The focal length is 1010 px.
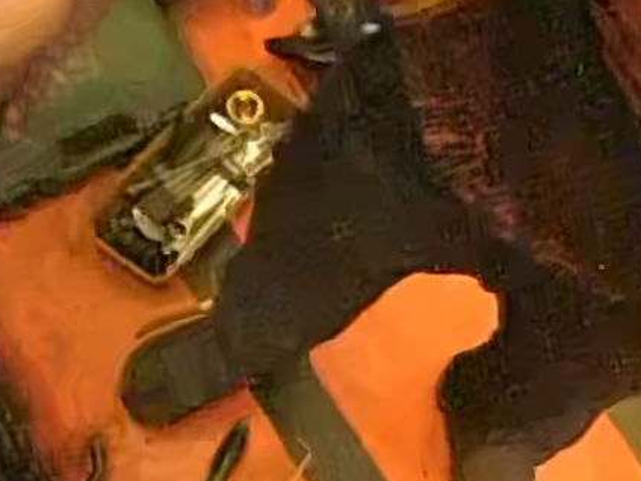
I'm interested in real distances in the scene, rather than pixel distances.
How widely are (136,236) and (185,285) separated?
0.323 feet

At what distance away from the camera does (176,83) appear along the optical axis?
4.900 feet

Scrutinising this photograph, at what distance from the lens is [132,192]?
1433 millimetres

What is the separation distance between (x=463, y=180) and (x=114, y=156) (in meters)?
0.958

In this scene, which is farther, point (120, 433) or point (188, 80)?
point (188, 80)

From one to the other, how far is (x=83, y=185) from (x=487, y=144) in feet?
3.326

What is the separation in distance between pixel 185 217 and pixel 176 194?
1.37 inches

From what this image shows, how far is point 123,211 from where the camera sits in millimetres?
1434

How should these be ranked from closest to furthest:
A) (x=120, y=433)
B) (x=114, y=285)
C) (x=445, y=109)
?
(x=445, y=109) → (x=120, y=433) → (x=114, y=285)

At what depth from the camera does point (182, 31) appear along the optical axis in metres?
1.485

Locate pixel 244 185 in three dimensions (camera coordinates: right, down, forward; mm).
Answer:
(-110, -80, 1448)

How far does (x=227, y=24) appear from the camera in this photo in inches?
59.34

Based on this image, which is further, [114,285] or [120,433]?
[114,285]

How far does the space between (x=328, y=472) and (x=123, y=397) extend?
0.296m

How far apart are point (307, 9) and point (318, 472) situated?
2.233ft

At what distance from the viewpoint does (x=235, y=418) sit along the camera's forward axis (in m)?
1.383

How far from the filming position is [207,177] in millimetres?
1446

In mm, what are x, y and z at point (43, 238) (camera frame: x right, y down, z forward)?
(-399, -4, 1456)

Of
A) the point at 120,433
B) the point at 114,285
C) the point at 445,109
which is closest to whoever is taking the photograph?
the point at 445,109

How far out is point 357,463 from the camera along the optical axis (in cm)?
137.7

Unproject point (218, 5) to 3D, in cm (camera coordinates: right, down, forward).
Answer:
(-15.1, -34.8, 148.8)

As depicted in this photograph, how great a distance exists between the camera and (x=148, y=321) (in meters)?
1.413

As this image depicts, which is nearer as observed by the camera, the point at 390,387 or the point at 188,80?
the point at 390,387
